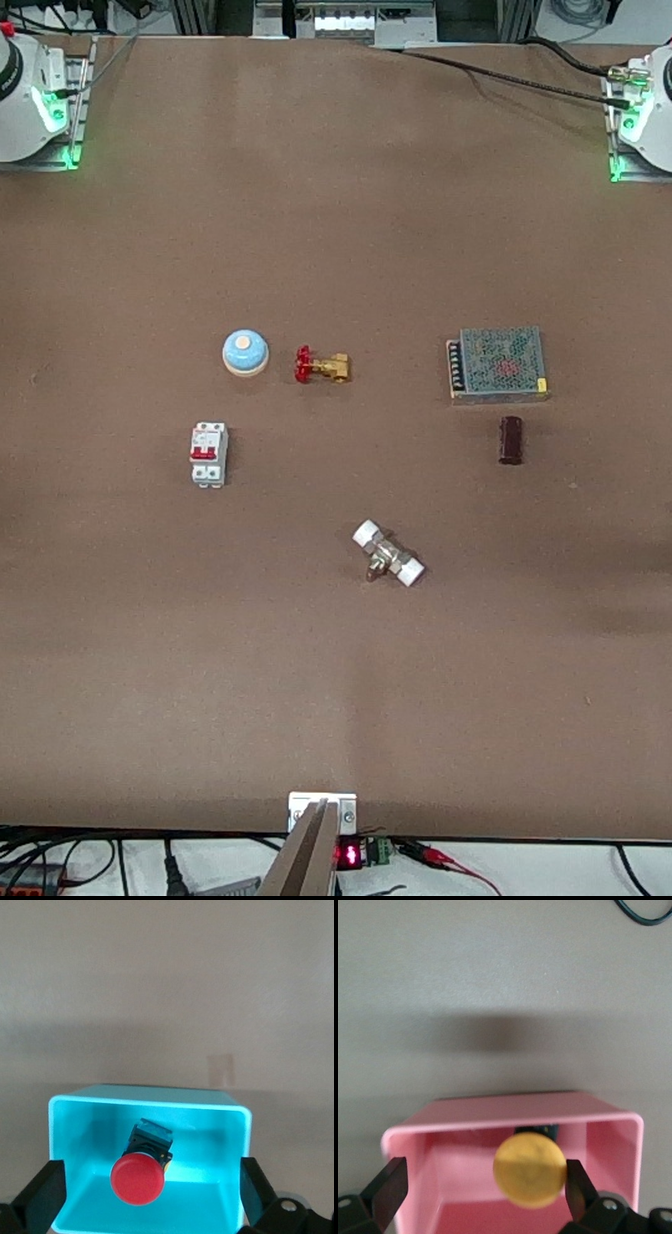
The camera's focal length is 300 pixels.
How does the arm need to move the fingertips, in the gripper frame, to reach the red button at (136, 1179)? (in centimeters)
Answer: Left 1.6 cm, down 3.3 cm and forward 4.6 cm
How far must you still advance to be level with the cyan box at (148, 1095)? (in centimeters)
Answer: Roughly 7.9 cm
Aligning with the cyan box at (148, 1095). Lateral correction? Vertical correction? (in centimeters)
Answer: Left 1.0 cm and up 2.1 cm
